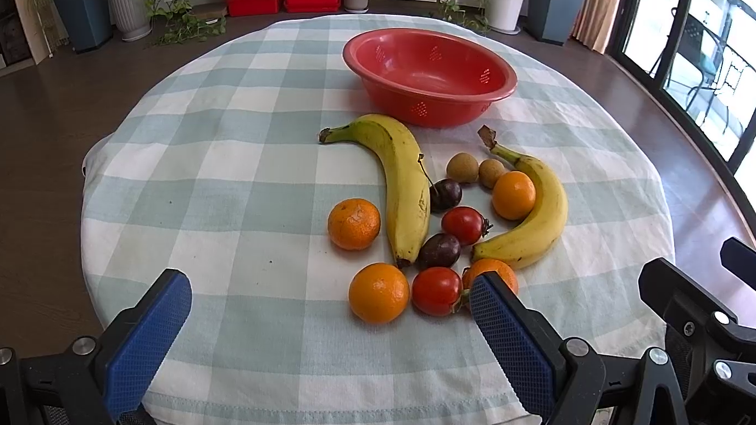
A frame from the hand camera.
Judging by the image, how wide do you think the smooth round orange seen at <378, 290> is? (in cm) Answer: Approximately 3.8 cm.
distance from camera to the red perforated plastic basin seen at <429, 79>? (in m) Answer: Around 0.427 m.
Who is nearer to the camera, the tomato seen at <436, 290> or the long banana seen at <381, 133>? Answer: Should be the tomato.
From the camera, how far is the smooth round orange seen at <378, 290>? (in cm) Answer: Roughly 18.9 cm from the viewpoint.
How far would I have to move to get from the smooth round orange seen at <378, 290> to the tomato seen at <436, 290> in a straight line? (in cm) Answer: Roughly 3.8 cm in a straight line.
